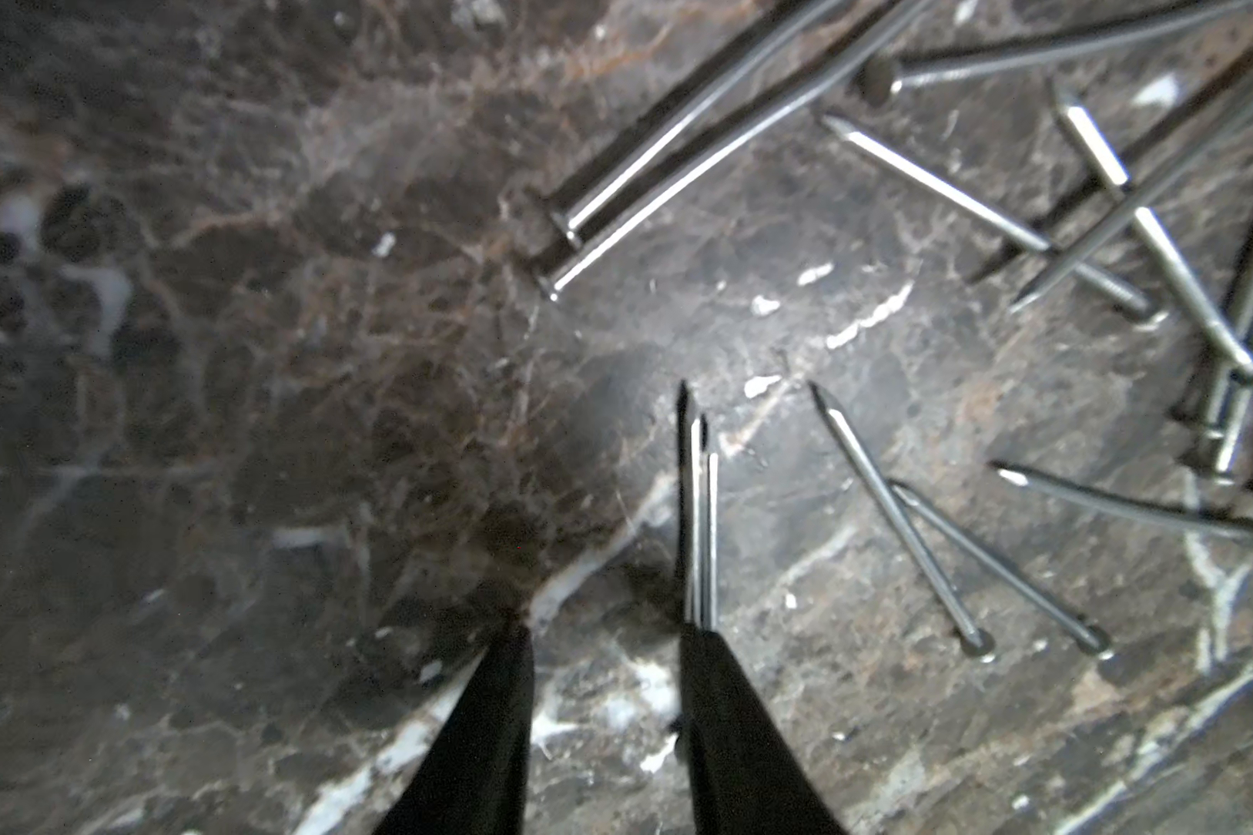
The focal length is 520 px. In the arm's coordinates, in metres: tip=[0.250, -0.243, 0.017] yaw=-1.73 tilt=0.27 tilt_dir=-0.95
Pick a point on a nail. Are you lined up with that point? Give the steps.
Nail: at (976, 640)
Going straight down, the gripper lands at: (603, 636)
Gap right in the image: about 0.081 m
Gap up in the image: about -0.012 m
Image right, in the arm's axes = (cos(yaw), sin(yaw)) = (cos(-1.73), sin(-1.73)) = (-0.159, -0.987)
Image up, in the arm's axes = (-sin(yaw), cos(yaw)) = (0.987, -0.159)
Move = gap right * image right + gap up * image up = 0.081 * (-0.159, -0.987) + (-0.012) * (0.987, -0.159) = (-0.025, -0.078) m
New position = tip + move = (0.250, -0.243) + (-0.025, -0.078) = (0.225, -0.321) m
Length of the move = sqrt((-0.025)^2 + (-0.078)^2) = 0.082 m
Lined up (within 0.02 m)? 0.082 >= 0.02, so no
